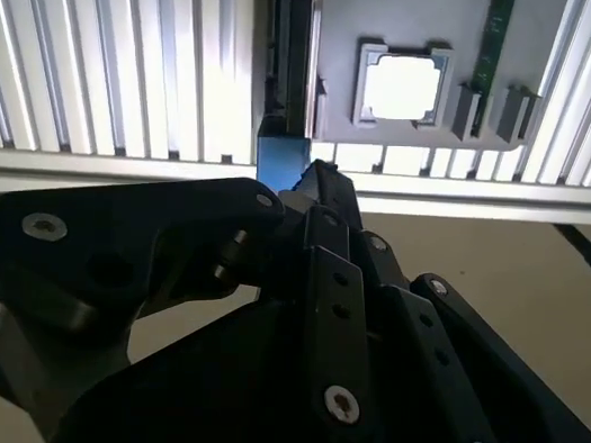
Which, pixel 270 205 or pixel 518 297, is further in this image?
pixel 518 297

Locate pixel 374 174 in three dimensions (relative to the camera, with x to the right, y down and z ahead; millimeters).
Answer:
(63, -38, 356)

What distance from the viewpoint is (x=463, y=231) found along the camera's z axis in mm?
1359

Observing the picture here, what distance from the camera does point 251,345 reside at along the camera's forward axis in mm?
79

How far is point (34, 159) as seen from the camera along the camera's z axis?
34.6cm

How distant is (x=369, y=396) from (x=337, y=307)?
0.81 inches

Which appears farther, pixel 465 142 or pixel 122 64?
pixel 465 142

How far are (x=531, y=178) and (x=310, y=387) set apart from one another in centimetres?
35.7

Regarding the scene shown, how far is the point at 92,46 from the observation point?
30.0 centimetres

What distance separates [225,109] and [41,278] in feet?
0.90

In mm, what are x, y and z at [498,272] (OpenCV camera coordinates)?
(621, 157, 1351)

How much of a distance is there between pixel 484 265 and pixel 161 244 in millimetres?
1425

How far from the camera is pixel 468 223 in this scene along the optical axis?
53.28 inches

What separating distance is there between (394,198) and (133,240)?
1.020ft

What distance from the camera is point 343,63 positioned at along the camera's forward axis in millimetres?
301

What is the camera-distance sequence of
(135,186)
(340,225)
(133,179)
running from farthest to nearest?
(133,179) → (340,225) → (135,186)

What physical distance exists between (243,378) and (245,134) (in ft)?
0.92

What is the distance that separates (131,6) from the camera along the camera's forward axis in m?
0.29

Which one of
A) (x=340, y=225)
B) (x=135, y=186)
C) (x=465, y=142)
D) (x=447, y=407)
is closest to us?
(x=447, y=407)

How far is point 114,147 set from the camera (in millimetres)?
342

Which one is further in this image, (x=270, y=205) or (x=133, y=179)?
(x=133, y=179)

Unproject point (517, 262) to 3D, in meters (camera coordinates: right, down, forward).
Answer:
(0.670, 0.124, 1.326)

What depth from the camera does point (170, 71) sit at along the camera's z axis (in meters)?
0.31
